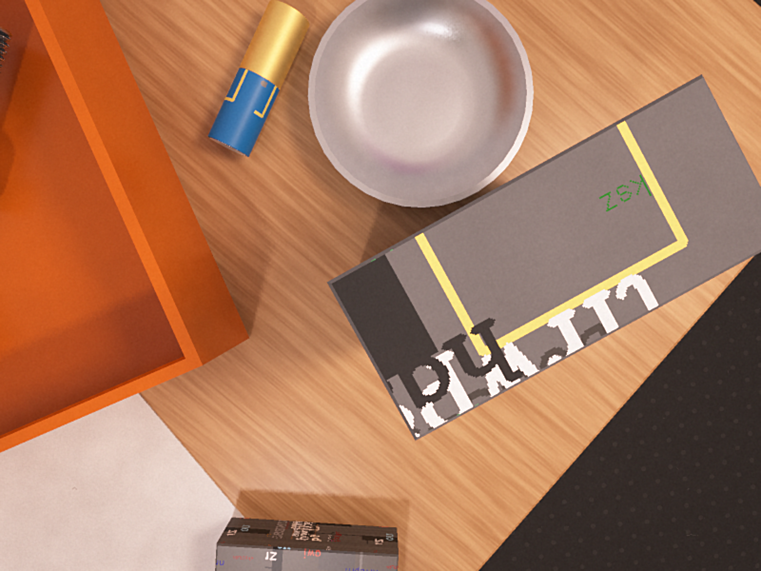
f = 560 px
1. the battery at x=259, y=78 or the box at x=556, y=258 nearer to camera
the box
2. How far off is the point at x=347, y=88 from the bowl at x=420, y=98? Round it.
approx. 4 cm
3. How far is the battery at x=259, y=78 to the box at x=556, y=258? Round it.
approx. 19 cm
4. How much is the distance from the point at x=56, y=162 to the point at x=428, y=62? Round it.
approx. 19 cm
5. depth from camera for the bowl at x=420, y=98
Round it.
approx. 28 cm
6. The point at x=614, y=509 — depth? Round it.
approx. 110 cm
